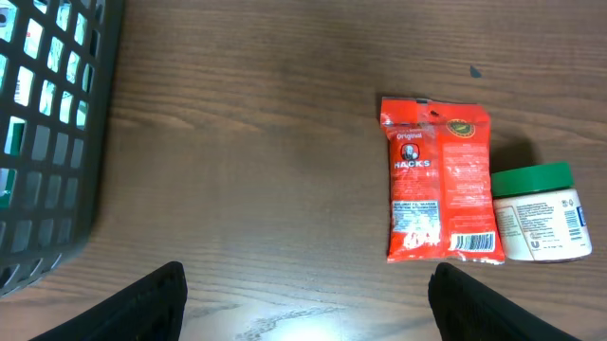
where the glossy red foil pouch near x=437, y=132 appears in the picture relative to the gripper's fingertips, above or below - above
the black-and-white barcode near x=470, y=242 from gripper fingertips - 25.1 centimeters
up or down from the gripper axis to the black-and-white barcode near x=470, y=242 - down
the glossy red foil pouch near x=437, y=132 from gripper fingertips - 25.5 centimeters
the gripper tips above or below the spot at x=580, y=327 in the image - above
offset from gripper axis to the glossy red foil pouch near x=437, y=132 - 13.0 centimeters to the right, then 2.7 centimeters down
